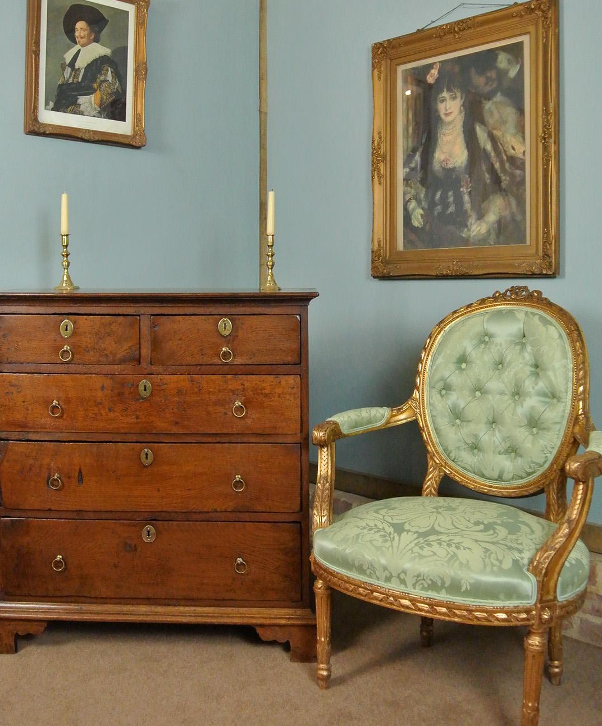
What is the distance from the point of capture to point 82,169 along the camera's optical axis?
381 cm

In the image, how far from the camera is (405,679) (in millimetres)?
2876

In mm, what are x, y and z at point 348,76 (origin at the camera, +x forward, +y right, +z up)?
(4049, 238, 1441)

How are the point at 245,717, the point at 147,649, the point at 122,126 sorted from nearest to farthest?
the point at 245,717
the point at 147,649
the point at 122,126

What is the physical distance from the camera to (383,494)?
13.1ft

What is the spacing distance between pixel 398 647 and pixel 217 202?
2.45 metres

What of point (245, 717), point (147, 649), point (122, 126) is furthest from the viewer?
point (122, 126)

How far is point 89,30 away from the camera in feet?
12.3

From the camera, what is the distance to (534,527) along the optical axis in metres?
2.56

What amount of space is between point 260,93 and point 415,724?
331cm

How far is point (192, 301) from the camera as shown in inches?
117

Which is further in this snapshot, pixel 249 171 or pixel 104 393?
pixel 249 171

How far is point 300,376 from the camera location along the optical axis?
118 inches

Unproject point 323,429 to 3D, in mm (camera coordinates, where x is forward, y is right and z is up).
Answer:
(2853, 80, -234)

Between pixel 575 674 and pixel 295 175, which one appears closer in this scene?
pixel 575 674

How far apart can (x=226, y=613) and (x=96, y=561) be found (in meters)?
0.54

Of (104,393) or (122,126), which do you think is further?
(122,126)

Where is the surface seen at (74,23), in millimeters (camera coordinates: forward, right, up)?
(3701, -1042, 1564)

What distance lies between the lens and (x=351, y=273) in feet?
13.5

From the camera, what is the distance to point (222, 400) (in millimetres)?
3002

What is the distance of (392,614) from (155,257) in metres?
2.07

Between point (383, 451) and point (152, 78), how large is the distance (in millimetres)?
2189

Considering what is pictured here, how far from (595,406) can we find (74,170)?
100 inches
